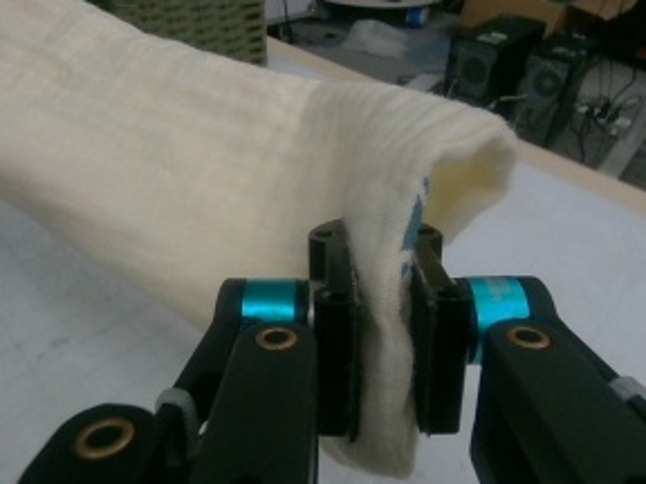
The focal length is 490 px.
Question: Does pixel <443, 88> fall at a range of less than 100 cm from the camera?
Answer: No.

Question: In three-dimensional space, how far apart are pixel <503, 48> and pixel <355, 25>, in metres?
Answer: 1.31 m.

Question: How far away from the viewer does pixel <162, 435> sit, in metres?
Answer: 0.05 m.

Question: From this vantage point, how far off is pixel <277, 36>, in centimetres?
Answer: 255 cm.

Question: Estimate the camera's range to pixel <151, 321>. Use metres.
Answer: 0.25 m.

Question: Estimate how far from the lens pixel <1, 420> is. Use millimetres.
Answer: 208 mm.

